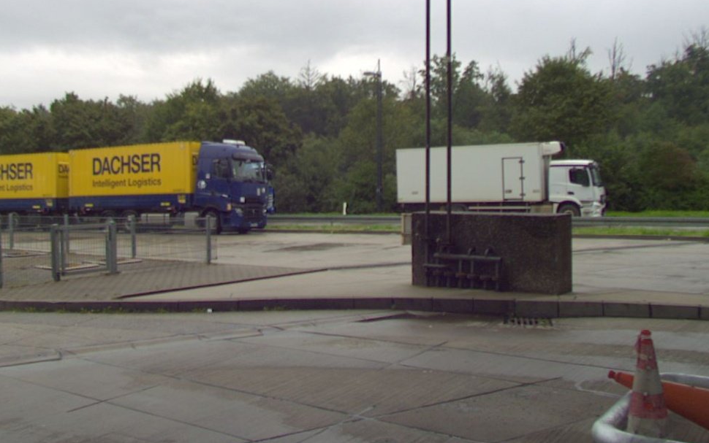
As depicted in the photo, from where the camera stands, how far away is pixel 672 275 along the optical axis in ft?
47.0

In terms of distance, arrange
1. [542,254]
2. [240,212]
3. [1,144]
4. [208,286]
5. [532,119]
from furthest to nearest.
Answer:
[1,144] → [532,119] → [240,212] → [208,286] → [542,254]

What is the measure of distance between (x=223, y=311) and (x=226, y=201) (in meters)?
21.2

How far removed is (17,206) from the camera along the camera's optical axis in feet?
118

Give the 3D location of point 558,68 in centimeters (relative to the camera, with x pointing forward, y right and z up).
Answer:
(4534, 1213, 897)

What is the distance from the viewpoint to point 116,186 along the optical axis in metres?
32.9

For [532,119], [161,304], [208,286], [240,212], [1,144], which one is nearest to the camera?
[161,304]

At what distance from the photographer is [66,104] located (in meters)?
61.5

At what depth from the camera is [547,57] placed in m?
46.6

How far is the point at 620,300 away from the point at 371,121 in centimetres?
4087

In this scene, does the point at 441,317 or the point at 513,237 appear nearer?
the point at 441,317

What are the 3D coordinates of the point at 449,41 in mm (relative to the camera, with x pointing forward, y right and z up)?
(10345, 1318, 2453)

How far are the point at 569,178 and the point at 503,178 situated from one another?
3028 mm

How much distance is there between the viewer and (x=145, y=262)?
1490cm

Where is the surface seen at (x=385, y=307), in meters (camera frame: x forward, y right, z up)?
(9.62, 0.38, -1.08)

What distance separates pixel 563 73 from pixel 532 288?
37.7 m

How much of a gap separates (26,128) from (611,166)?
46856 millimetres

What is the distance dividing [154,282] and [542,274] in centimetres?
590

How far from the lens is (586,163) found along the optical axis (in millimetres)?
35996

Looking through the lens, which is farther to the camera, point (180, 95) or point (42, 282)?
point (180, 95)

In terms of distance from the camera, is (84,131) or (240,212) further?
(84,131)

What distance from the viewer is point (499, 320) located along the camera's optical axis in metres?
9.54

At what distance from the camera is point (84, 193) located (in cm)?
3391
